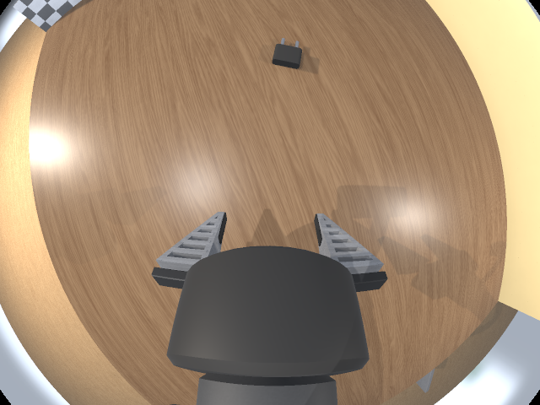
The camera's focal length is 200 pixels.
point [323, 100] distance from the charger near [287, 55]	7.4 cm
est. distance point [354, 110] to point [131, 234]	32.9 cm
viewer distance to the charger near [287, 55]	20.6 cm
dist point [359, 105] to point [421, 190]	15.4 cm
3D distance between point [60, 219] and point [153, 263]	19.7 cm
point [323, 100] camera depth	22.7 cm
